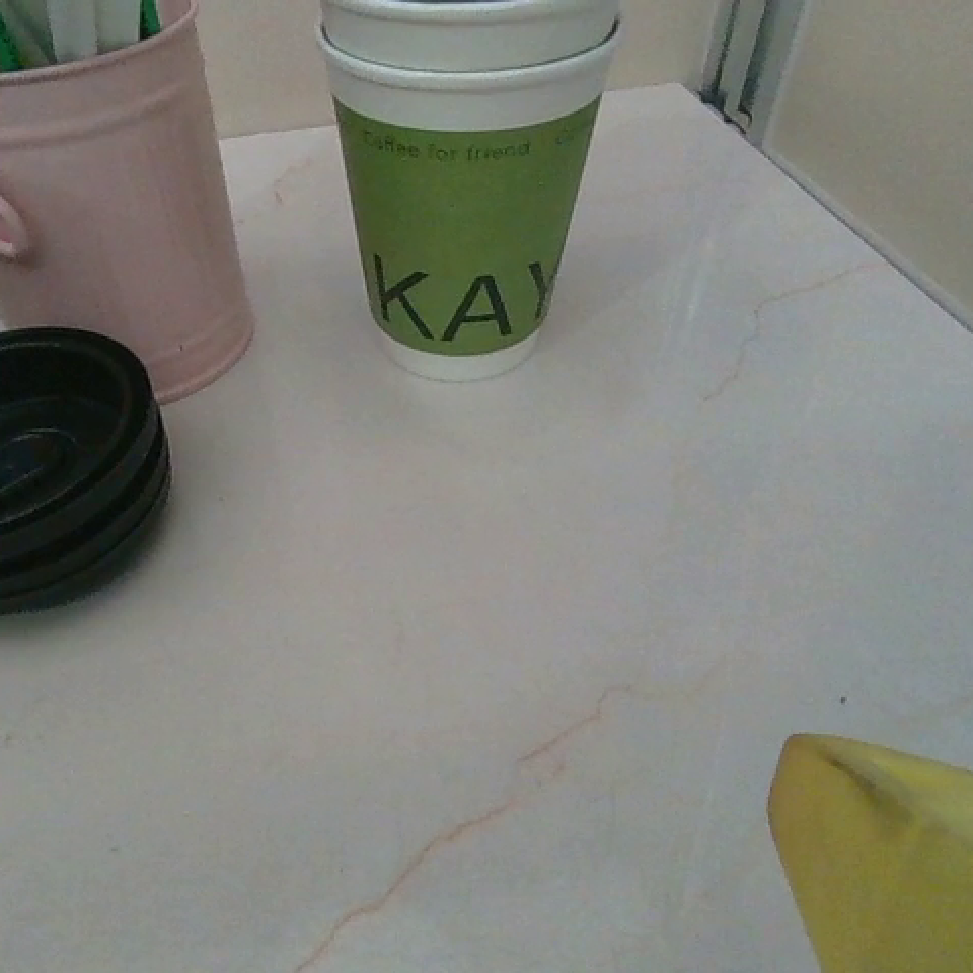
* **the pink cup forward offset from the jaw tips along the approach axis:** 7 inches
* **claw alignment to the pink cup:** 3 inches left / 2 inches up
